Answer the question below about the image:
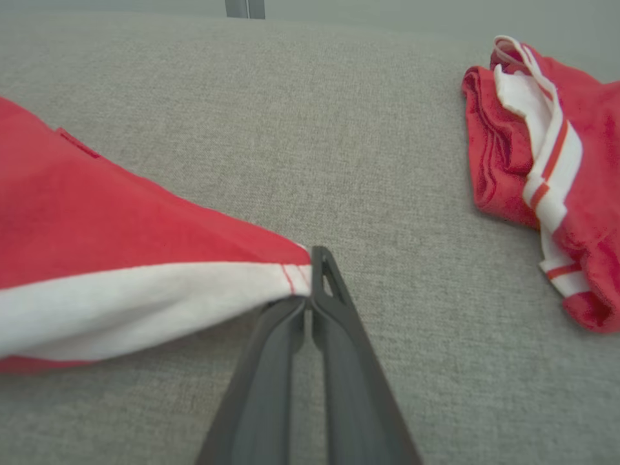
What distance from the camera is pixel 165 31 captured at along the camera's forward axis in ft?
0.84

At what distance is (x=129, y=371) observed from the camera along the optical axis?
10.1 centimetres

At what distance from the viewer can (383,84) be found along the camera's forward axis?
0.700ft

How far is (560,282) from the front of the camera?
0.12 meters

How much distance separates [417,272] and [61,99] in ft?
0.74

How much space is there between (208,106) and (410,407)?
17.9 centimetres

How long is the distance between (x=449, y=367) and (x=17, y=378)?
14.4 centimetres

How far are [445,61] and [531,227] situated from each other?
165 mm

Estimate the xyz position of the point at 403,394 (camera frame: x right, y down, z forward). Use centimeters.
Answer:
(3.0, 5.2, 10.3)

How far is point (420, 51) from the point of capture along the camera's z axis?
25.5 cm

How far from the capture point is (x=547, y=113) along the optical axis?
0.527 ft

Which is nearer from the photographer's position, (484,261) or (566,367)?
(566,367)

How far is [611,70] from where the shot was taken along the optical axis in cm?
27.8

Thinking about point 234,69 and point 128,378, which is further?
point 234,69

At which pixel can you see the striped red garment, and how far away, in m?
(608, 187), 0.135 m

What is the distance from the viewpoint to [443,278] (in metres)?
0.13

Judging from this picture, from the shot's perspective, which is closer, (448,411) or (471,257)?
(448,411)

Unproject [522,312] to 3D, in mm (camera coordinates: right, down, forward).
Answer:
(79, 30, 121)
